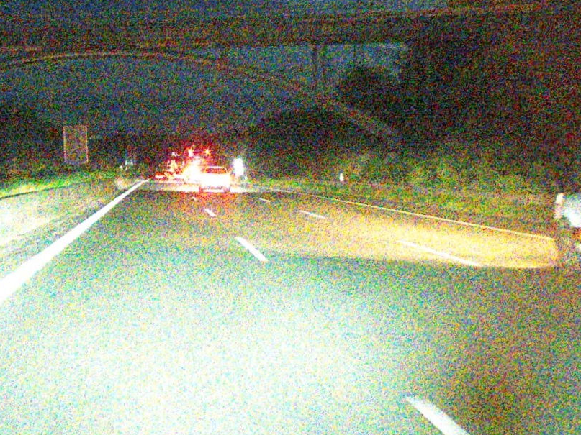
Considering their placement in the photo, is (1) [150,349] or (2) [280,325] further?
(2) [280,325]

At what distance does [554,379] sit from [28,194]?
20648 mm

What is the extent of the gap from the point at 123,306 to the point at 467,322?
11.9 feet

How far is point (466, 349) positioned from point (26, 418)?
4.37 metres

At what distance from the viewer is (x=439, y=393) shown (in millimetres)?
8097

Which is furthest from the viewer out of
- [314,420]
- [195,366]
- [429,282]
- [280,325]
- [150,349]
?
[429,282]

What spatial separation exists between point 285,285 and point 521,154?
3838 centimetres

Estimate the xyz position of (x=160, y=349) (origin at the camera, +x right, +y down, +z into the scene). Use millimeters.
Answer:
(-1086, 1048, 9657)

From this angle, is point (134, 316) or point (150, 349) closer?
point (150, 349)

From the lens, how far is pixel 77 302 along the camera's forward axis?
42.1 feet

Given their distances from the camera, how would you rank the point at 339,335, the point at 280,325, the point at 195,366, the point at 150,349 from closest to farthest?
the point at 195,366 → the point at 150,349 → the point at 339,335 → the point at 280,325

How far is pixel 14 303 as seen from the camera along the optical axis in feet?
41.3

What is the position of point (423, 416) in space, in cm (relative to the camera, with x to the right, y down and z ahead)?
(81, 117, 733)

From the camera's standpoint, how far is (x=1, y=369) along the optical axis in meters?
8.60

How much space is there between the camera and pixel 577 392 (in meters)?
8.31

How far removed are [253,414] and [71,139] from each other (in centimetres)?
5864

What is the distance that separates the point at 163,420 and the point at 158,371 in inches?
58.8

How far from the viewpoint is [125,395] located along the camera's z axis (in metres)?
7.71

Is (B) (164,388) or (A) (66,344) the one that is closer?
(B) (164,388)

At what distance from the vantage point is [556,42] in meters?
46.2

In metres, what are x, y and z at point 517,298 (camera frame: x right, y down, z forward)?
(2.72, 0.92, 14.37)

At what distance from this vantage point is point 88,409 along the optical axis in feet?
23.8

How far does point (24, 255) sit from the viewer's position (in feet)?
62.1
